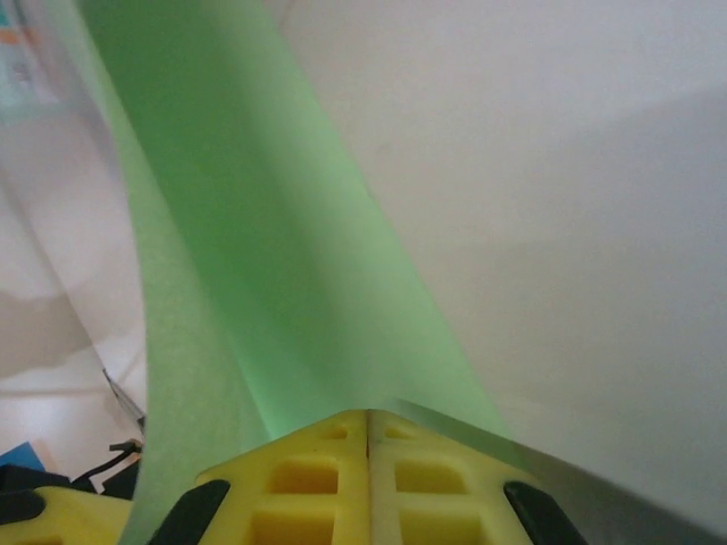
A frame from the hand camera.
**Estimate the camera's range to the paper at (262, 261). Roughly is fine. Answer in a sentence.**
In this image, the depth of the paper at (262, 261) is roughly 117 millimeters.

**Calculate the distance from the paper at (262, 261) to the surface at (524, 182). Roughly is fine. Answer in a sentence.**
The segment joining the paper at (262, 261) and the surface at (524, 182) has a length of 76 millimeters.

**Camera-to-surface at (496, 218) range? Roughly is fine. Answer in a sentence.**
The image puts the surface at (496, 218) at a depth of 63 millimeters.

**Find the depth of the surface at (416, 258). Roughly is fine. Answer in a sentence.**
The distance from the camera to the surface at (416, 258) is 79 millimeters.

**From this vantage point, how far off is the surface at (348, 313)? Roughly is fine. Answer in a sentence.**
The depth of the surface at (348, 313) is 101 millimeters.

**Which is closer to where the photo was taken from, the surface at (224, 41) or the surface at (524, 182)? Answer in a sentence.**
Of the surface at (224, 41) and the surface at (524, 182), the lower depth value goes to the surface at (524, 182).

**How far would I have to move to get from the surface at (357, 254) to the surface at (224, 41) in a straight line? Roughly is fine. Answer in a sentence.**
The surface at (357, 254) and the surface at (224, 41) sit about 53 millimeters from each other.

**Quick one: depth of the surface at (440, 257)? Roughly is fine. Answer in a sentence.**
In this image, the depth of the surface at (440, 257) is roughly 75 millimeters.

